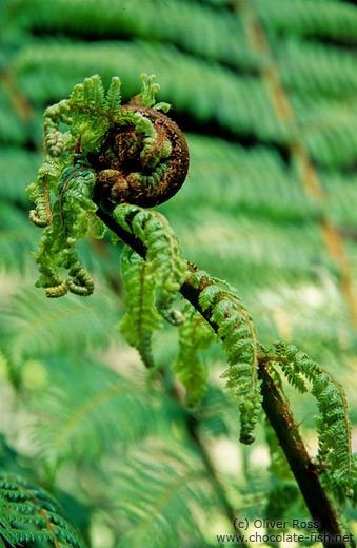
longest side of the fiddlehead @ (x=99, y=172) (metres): 0.10
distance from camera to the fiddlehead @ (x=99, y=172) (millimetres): 384
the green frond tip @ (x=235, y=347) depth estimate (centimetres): 36
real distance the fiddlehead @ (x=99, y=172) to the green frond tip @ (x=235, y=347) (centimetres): 10
